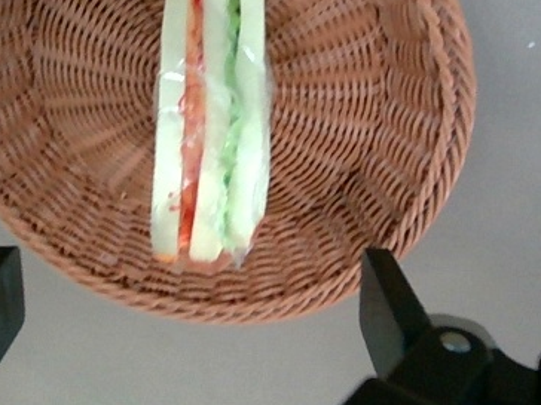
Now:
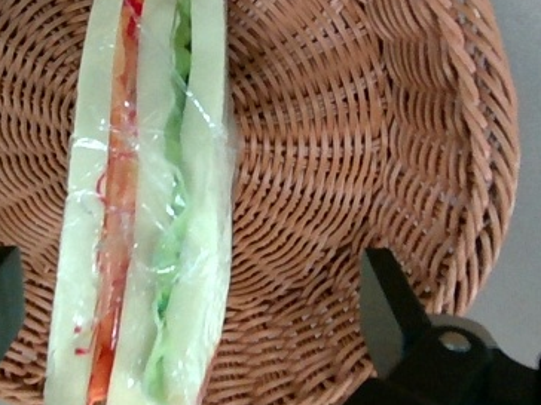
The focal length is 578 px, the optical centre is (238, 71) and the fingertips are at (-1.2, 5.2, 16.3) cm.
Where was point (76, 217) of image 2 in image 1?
[165, 124]
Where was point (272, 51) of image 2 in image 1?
[297, 16]
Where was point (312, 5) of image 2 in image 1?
out of view
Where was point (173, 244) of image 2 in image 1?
[232, 141]
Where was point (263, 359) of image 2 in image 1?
[293, 259]
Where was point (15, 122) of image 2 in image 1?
[103, 78]
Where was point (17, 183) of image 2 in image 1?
[102, 126]
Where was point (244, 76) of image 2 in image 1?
[276, 36]
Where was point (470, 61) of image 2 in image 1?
[436, 16]
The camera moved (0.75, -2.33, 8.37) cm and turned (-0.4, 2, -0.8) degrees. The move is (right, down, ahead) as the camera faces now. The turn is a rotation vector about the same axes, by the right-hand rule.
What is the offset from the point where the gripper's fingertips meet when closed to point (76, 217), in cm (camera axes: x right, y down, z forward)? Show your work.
Match in image 1: (165, 124)
Lens distortion: small
Without the rotation = (165, 124) rotated by (0.4, -2, 0.8) degrees = (144, 119)
Parallax in y = 119 - 217 = -98 px
Pixels from centre = 119 - 71 = 48 px
Depth = (focal length * move down - pixels from centre * move ahead) / parallax = (578 * (-2.33) - 48 * 8.37) / (-98) = (-1346.74 - 401.76) / (-98) = -1748.5 / (-98) = 17.8 cm
Right of the camera = (x - centre x) * depth / focal length = (76 - 238) * 17.8 / 578 = -5.0 cm
Down from the camera = (y - centre y) * depth / focal length = (217 - 71) * 17.8 / 578 = 4.5 cm
Offset = (right, down, depth) - fingertips = (-5.0, 4.5, 17.8) - (-1.2, 5.2, 16.3) = (-3.8, -0.7, 1.5) cm
Between the fingers? no
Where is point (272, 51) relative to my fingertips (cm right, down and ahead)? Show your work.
Match in image 1: (297, 16)
Lens distortion: small
Without the rotation = (297, 16) rotated by (0.4, -2, 0.8) degrees = (277, 13)
Parallax in y = 13 - 51 = -38 px
Pixels from centre = 13 - 71 = -58 px
Depth = (focal length * move down - pixels from centre * move ahead) / parallax = (578 * (-2.33) - (-58) * 8.37) / (-38) = (-1346.74 - (-485.46)) / (-38) = -861.28 / (-38) = 22.7 cm
Right of the camera = (x - centre x) * depth / focal length = (272 - 238) * 22.7 / 578 = 1.3 cm
Down from the camera = (y - centre y) * depth / focal length = (51 - 71) * 22.7 / 578 = -0.8 cm
Offset = (right, down, depth) - fingertips = (1.3, -0.8, 22.7) - (-1.2, 5.2, 16.3) = (2.5, -6.0, 6.4) cm
Between the fingers? no
